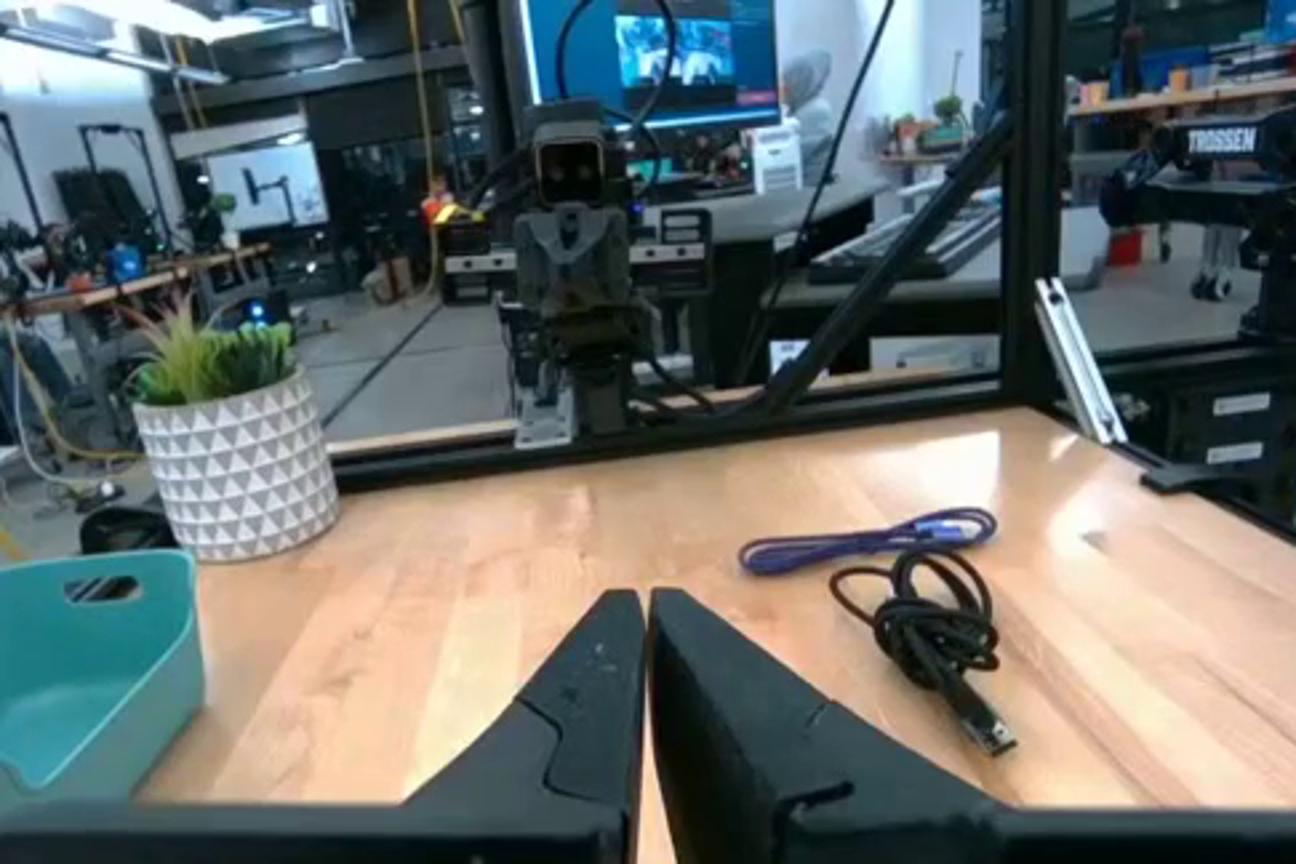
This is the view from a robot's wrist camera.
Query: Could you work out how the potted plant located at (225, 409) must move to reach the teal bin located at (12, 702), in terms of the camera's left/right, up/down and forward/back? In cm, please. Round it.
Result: 6 left, 17 down and 15 back
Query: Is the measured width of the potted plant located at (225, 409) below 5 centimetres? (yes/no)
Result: no
